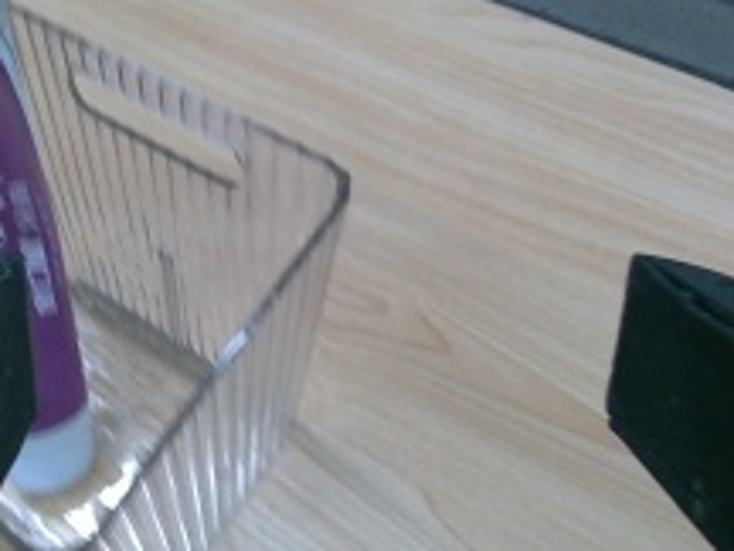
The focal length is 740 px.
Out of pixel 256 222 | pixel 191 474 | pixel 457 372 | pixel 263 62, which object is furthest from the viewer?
pixel 263 62

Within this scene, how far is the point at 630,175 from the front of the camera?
12.48 inches

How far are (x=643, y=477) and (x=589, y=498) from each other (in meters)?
0.019

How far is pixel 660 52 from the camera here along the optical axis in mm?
1311

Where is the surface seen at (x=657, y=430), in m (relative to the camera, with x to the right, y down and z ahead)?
(0.033, 0.018, 0.092)

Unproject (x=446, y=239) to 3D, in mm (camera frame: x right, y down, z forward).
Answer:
(29, -14, 289)

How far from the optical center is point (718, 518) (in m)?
0.084

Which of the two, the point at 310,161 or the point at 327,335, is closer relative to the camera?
the point at 310,161

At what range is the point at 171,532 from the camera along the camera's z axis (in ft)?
0.514

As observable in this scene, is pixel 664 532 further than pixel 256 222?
Yes

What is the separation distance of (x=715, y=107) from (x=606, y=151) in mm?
61

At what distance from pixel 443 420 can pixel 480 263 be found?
0.066m

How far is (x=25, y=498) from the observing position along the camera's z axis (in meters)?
0.212

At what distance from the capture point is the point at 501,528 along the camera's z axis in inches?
9.08

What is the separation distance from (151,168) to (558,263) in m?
0.166

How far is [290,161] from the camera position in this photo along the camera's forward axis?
0.504 ft

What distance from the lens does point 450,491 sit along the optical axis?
0.235 meters
